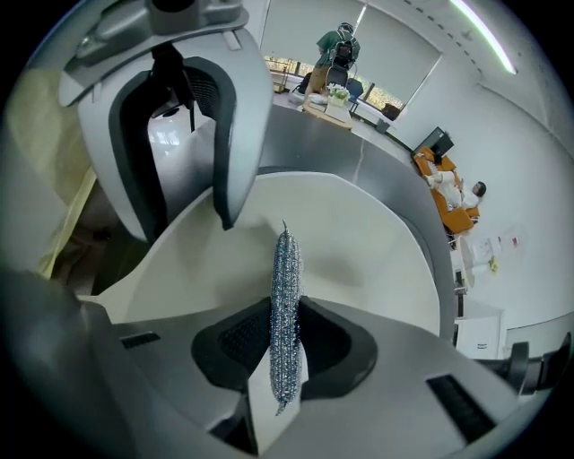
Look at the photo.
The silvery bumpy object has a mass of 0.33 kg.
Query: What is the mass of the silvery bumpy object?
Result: The silvery bumpy object has a mass of 0.33 kg.
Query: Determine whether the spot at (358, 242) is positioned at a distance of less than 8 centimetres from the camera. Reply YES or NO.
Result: NO
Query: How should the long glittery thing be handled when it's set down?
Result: Lower it gently onto its side and let go slowly, so it doesn't drop or roll away.
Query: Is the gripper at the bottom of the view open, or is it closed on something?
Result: It is closed on a long, silvery, bumpy object.
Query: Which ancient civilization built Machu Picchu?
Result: The Inca
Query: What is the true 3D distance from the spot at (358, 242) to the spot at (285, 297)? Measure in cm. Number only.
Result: 12.7
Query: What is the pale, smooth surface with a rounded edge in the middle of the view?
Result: It looks like a pale tabletop with a rounded edge.
